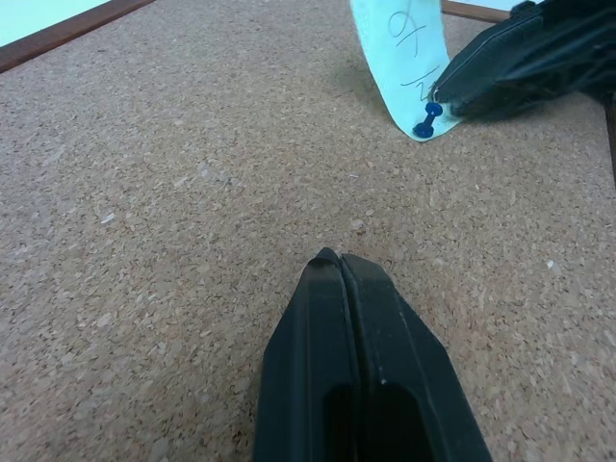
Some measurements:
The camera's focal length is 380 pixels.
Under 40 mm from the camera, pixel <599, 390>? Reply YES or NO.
NO
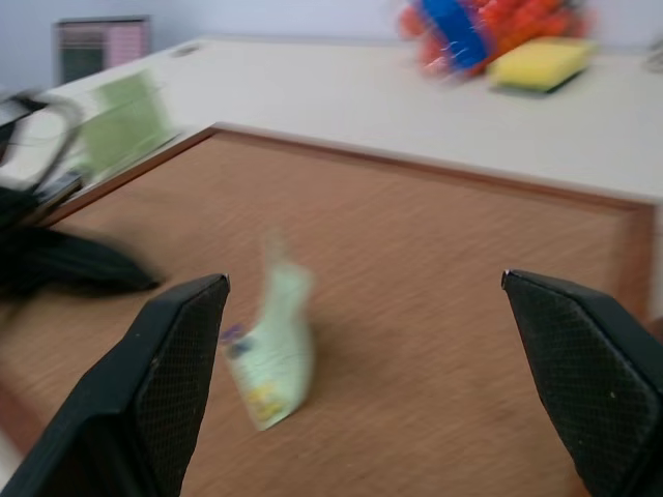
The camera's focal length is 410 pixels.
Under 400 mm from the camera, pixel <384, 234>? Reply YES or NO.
YES
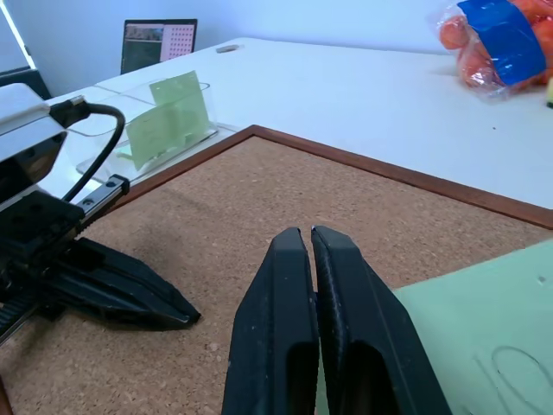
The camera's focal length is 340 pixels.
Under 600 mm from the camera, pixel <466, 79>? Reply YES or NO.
YES
